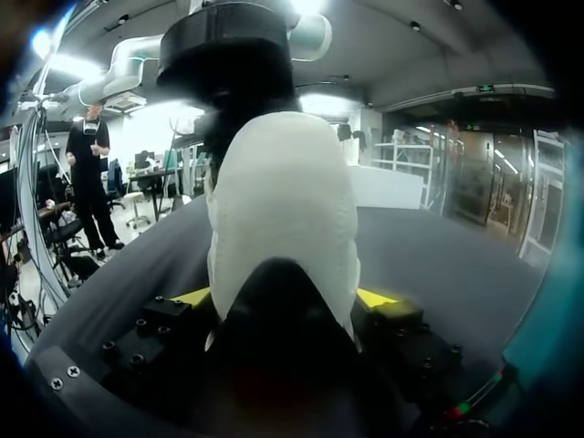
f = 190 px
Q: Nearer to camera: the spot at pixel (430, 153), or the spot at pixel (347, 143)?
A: the spot at pixel (430, 153)
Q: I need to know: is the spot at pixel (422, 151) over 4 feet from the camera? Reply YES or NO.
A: YES
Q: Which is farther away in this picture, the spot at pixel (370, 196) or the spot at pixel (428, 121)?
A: the spot at pixel (428, 121)
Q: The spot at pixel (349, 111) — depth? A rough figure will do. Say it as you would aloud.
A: fourteen feet
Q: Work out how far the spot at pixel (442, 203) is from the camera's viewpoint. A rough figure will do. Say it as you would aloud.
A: nine feet
